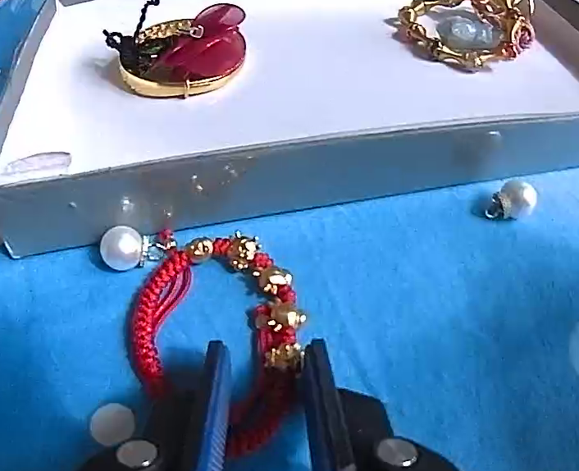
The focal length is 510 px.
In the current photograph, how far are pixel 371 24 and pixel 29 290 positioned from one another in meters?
0.216

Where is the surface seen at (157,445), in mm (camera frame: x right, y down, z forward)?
(-23, 37, 82)

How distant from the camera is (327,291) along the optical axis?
152 mm

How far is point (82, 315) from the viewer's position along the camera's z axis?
14.5 centimetres

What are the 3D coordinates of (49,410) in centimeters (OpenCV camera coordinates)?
(-6.7, 4.9, 12.4)

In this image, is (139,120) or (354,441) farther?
(139,120)

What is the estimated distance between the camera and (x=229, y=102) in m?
0.211

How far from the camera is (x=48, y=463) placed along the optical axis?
0.114m

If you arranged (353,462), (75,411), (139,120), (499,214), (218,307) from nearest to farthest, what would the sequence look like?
1. (353,462)
2. (75,411)
3. (218,307)
4. (499,214)
5. (139,120)

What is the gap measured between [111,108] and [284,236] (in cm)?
10.4

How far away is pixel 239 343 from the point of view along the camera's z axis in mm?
140

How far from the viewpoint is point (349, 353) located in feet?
0.455

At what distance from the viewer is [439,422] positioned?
12.4 centimetres

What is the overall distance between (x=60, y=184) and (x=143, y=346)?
53 mm

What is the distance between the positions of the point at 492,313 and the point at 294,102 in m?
0.120

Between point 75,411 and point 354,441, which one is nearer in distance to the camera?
point 354,441

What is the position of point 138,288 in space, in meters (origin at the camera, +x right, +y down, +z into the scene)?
(-0.047, 0.016, 0.152)

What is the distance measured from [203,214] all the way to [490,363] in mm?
100

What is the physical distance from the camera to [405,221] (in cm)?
17.0

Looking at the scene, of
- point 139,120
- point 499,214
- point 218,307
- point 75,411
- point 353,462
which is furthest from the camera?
point 139,120

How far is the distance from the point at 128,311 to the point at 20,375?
0.039 m

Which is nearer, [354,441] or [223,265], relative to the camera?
[354,441]

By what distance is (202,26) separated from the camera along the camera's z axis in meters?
0.207
